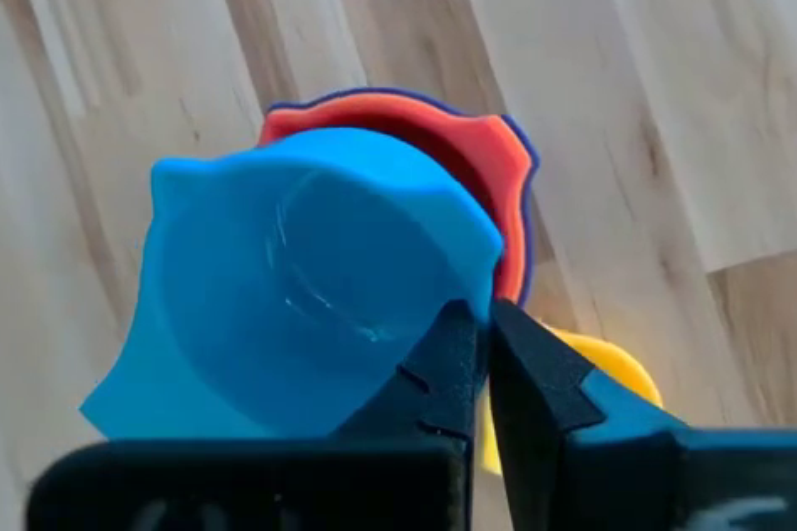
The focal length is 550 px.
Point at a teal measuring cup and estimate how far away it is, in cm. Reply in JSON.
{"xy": [321, 236], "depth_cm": 12.8}
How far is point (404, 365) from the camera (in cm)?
7.5
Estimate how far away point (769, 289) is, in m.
0.172
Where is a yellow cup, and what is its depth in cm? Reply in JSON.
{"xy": [624, 365], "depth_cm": 16.4}
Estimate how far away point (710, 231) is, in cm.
17.5
